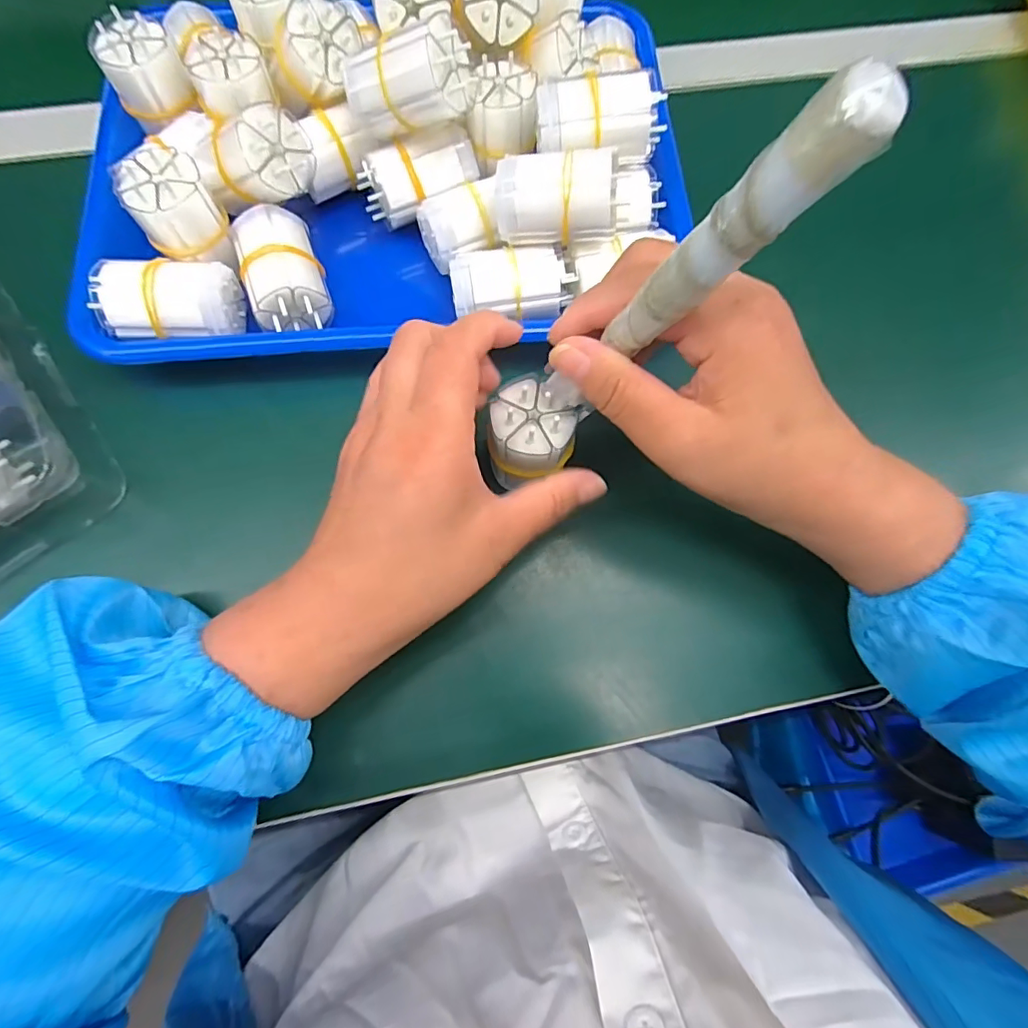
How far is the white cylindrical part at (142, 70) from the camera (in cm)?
28.4
